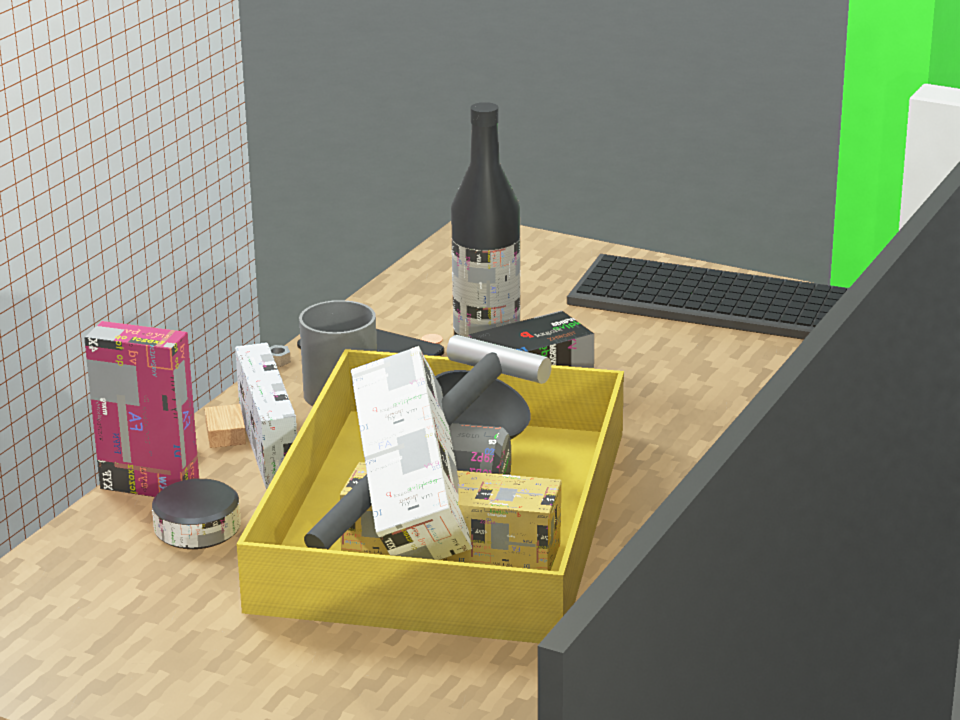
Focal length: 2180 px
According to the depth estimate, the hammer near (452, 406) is 213 centimeters from the camera.
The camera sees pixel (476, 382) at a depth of 216 centimeters.
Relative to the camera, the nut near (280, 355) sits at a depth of 245 centimeters.
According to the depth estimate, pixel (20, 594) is 204 centimeters from the camera.
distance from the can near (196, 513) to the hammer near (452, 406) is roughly 27 centimeters
